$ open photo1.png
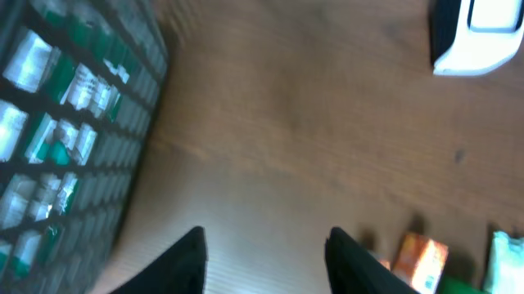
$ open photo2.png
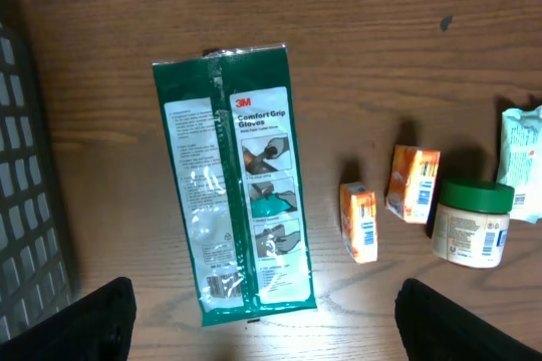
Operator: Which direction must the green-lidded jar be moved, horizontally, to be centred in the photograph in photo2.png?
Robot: left
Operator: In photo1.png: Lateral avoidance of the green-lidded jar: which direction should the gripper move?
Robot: right
